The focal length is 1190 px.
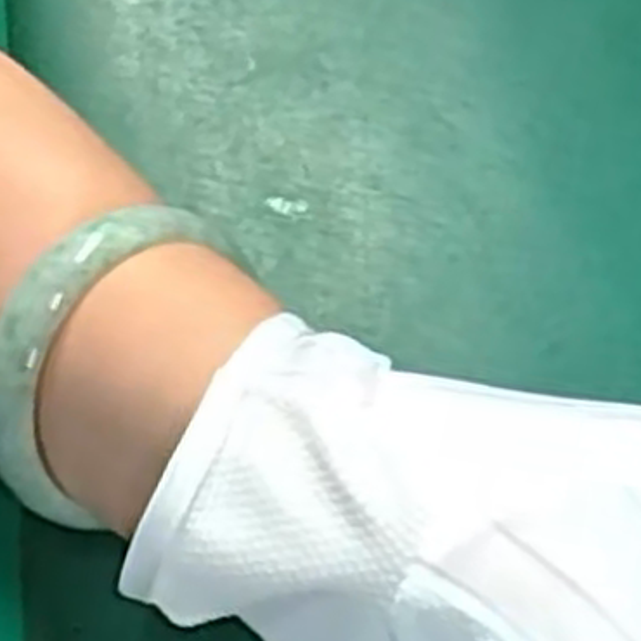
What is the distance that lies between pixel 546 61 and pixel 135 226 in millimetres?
158

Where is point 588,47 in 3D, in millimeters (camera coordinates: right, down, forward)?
(81, -82, 351)

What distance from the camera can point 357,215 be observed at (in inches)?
12.89

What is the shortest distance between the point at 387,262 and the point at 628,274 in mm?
62

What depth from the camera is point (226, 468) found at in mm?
206

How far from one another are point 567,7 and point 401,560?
8.78 inches

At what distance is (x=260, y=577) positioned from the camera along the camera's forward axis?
0.669 ft

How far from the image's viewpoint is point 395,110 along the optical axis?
345mm

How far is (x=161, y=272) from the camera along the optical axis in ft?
0.792

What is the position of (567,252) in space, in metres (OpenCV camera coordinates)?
(0.065, -0.018, 0.316)

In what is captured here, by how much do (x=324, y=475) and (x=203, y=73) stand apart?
0.185 meters

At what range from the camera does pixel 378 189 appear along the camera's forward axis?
332mm

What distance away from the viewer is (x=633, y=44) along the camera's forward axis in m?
0.349

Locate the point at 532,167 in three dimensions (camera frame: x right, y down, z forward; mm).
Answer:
(60, -43, 332)

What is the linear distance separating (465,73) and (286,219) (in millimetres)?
73

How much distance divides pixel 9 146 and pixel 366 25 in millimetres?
138

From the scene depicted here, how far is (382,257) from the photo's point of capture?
1.050ft

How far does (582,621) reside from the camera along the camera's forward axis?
7.41 inches
